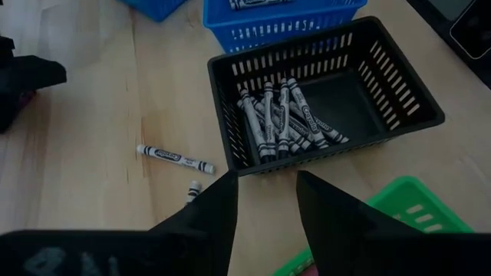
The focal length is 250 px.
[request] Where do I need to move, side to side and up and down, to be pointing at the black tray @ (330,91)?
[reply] Roughly 7.3 cm right and 1.6 cm up.
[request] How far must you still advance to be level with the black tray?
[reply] Looks like 15.7 cm.
